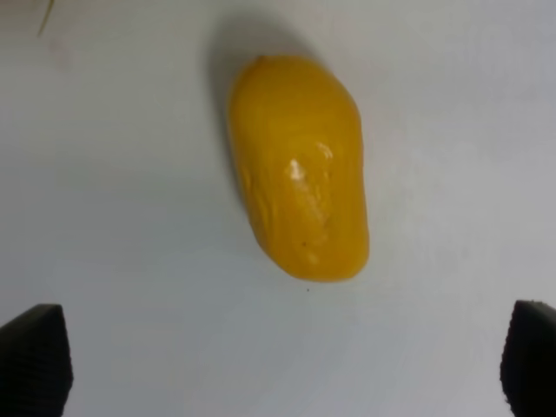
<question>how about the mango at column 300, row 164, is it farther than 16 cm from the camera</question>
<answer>yep</answer>
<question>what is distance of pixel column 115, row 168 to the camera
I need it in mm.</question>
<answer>Pixel column 115, row 168 lies at roughly 276 mm from the camera.</answer>
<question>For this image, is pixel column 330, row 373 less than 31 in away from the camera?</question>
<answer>yep</answer>
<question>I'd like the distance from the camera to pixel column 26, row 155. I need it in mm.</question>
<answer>From the viewpoint of this photo, pixel column 26, row 155 is 272 mm away.</answer>
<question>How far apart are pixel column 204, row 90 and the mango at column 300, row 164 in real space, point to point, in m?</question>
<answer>Straight-line distance, pixel column 204, row 90 to the mango at column 300, row 164: 0.074 m.</answer>
